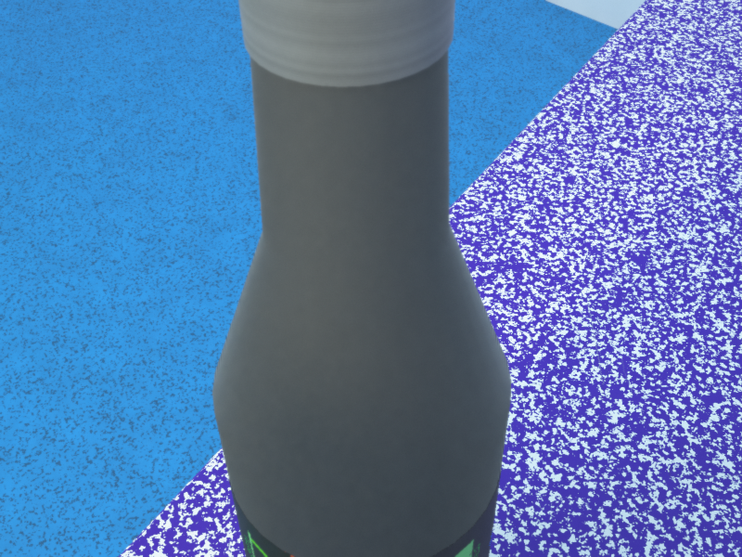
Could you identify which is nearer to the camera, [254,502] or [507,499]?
[254,502]

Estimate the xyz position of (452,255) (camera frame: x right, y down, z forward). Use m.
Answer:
(0.014, -0.004, 0.151)

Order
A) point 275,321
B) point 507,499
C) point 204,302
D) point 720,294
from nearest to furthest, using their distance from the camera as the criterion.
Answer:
1. point 275,321
2. point 507,499
3. point 720,294
4. point 204,302

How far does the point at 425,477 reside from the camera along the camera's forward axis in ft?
0.518

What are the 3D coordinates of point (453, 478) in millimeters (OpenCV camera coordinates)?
(15, 36, 161)

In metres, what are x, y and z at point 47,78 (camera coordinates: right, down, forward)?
(-0.856, -0.530, 2.356)

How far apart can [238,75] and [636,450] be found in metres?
2.152

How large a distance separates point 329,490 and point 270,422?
16mm

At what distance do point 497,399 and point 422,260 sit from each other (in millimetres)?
39

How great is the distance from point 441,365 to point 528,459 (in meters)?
0.191

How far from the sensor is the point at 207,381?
1.587 meters

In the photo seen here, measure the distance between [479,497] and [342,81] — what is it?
9.4 centimetres

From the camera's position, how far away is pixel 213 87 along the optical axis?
7.568 feet

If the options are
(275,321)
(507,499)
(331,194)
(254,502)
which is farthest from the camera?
(507,499)

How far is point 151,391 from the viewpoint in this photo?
1572mm

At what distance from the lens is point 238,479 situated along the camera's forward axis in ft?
0.567

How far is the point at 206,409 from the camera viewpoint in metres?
1.539

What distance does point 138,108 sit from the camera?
2.242 metres

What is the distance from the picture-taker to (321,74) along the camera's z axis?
11.6 cm

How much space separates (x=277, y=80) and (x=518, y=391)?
0.830 feet

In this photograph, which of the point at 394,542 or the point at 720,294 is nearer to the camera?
the point at 394,542

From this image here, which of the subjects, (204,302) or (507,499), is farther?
(204,302)

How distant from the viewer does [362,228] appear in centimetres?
13.3
